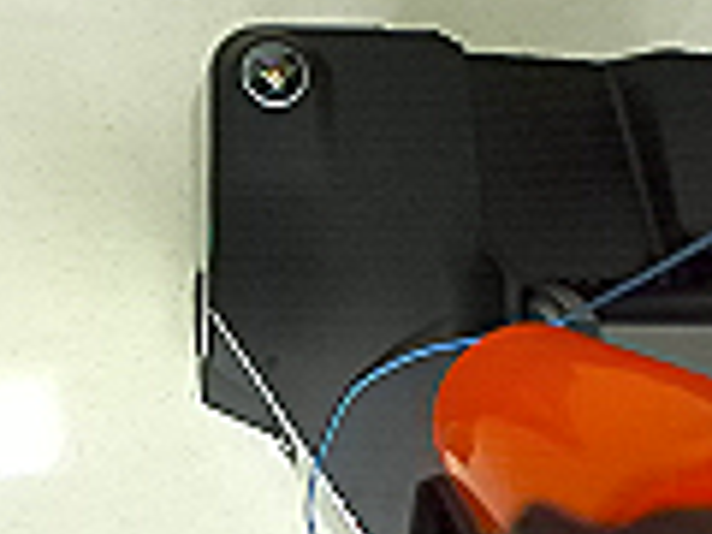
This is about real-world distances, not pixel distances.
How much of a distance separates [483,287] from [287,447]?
198mm

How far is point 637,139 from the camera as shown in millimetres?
528

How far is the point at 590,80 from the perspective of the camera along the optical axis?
1.807 feet

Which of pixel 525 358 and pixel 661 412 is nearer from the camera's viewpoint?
pixel 661 412

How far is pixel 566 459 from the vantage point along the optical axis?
125mm

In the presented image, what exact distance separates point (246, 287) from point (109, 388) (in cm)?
37.1

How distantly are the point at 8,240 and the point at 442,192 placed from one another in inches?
21.72

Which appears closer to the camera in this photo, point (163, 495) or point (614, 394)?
point (614, 394)

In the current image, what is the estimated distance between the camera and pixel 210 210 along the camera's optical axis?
1.384ft

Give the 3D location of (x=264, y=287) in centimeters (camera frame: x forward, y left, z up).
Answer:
(41.3, 7.0, -1.6)

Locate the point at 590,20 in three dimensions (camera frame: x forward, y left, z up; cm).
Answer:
(83.7, -36.6, 38.5)

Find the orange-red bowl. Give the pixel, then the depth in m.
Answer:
[637,436], 0.117 m

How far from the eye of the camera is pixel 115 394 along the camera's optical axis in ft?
2.216

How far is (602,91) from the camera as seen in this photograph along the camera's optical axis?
550mm

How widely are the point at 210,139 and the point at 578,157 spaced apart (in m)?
0.348

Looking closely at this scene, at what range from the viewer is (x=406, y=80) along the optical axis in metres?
0.467

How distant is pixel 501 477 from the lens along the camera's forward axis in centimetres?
14.4
